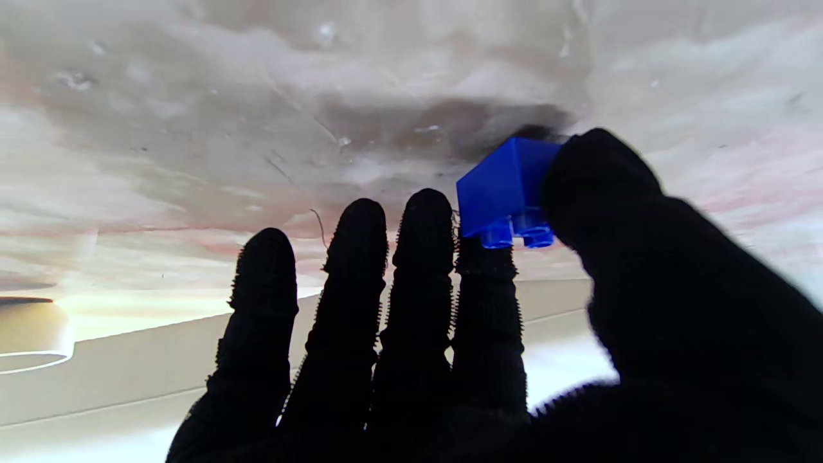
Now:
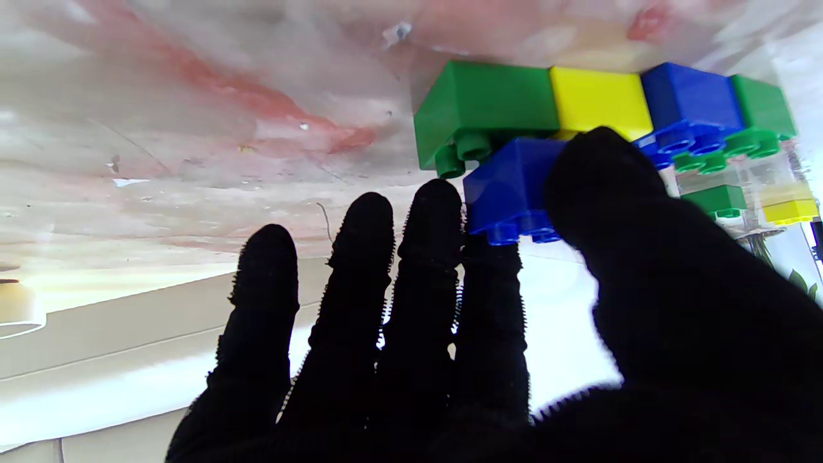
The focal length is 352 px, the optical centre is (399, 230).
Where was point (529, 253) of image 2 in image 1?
hidden
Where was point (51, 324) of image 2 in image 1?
[78, 356]
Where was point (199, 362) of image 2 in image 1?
hidden
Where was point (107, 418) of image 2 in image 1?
out of view
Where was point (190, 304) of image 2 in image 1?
hidden
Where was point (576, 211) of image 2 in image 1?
on the gripper
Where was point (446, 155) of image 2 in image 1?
moved
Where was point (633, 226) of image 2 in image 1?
on the gripper
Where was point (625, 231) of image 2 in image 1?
on the gripper
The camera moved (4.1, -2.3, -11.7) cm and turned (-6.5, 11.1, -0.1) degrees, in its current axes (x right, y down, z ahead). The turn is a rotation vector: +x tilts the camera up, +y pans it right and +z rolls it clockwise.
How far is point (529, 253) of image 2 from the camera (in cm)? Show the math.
Match in image 1: hidden, so can't triangulate
Depth by eye ≈ 58.4 cm
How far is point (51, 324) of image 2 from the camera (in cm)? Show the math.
Match in image 1: (78, 356)
Lens distortion: small
Corrected for the turn = (78, 356) rotated by (6.5, -11.1, 0.1) degrees = (-58, 335)
Shift in x = -58 - 51 = -109 px
Pixels from centre = -58 - 399 = -457 px
Depth = (focal length · move right - pixels from centre · move ahead) / shift = (352 · 4.1 - (-457) · (-11.7)) / (-109) = (1443.2 - 5346.9) / (-109) = -3903.7 / (-109) = 35.8 cm
